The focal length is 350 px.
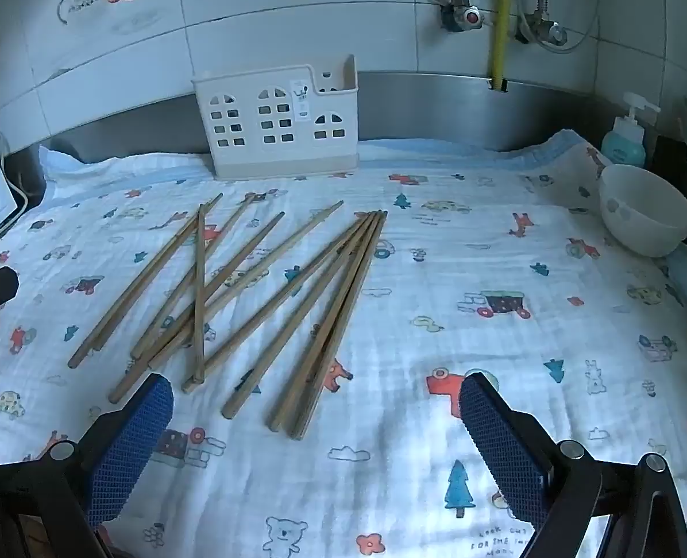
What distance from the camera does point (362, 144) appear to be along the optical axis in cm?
47.7

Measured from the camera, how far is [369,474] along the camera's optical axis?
0.534 ft

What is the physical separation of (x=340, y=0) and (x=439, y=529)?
0.56 metres

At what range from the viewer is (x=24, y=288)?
11.28 inches

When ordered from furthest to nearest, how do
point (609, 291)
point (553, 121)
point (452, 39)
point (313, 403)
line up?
point (553, 121)
point (452, 39)
point (609, 291)
point (313, 403)

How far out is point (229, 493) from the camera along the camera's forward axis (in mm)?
154

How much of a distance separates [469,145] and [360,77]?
0.619 feet

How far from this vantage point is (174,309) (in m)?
0.26

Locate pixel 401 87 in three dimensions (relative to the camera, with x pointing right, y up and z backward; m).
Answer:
(0.087, 0.268, -0.442)

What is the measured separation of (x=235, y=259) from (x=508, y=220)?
0.27m

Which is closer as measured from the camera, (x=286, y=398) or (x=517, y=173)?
(x=286, y=398)

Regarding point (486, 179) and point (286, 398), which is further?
point (486, 179)

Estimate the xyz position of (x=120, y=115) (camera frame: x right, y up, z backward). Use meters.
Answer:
(-0.354, 0.268, -0.443)

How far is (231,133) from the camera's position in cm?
39.1

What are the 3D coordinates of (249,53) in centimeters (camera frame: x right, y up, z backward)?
(-12.8, 32.5, -42.1)

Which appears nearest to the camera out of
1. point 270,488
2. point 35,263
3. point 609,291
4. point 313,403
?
point 270,488

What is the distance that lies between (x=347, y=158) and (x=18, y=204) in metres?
0.66

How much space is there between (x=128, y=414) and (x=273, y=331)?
166 millimetres

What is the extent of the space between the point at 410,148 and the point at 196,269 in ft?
1.12

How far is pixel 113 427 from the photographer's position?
6.9 centimetres

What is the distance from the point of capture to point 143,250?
326mm

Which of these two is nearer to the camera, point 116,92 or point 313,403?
point 313,403

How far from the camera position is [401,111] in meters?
0.46
